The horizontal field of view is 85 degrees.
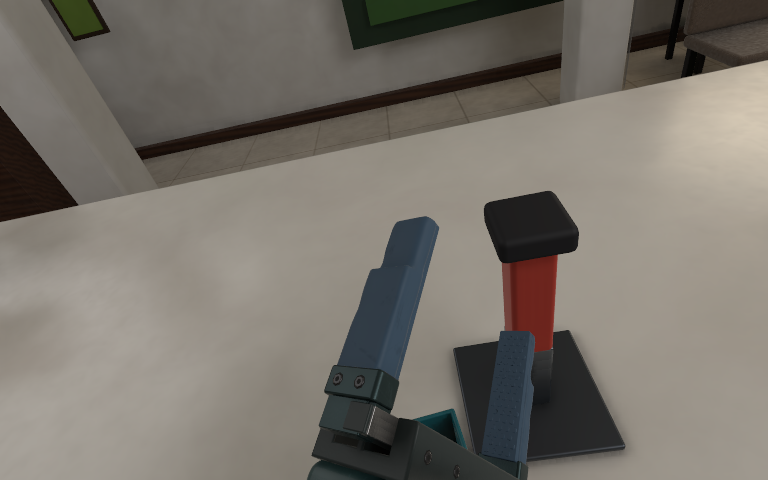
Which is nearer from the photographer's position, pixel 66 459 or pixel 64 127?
pixel 66 459

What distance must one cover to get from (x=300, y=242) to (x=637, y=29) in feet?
13.012

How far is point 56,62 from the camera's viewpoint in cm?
237.2

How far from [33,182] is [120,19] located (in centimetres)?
147.0

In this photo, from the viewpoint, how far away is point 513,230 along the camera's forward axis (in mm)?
297

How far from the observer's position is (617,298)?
0.528 meters

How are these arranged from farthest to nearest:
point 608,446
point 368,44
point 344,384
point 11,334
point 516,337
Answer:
point 368,44
point 11,334
point 608,446
point 516,337
point 344,384

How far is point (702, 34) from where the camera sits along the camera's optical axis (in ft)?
7.228

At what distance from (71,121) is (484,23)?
301.6 cm

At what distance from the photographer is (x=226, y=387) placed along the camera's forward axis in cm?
54.7

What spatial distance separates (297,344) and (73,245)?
69.2cm

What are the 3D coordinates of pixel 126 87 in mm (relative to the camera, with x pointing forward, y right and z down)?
(3658, -2239, -1326)

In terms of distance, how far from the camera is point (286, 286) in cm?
67.9

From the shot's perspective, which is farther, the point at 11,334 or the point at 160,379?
the point at 11,334

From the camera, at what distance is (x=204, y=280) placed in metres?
0.737

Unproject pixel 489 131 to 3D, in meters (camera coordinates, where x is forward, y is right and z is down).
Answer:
(0.948, 0.238, -0.244)

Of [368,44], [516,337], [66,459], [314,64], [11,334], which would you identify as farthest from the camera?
[314,64]

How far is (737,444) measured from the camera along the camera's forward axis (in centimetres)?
37.9

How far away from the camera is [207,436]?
49.7 centimetres

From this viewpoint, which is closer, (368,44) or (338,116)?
(368,44)

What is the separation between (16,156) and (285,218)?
2.981 meters

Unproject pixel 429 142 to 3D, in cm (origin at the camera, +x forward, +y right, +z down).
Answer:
(96.7, 10.5, -22.4)

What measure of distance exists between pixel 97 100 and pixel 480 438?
10.185 feet
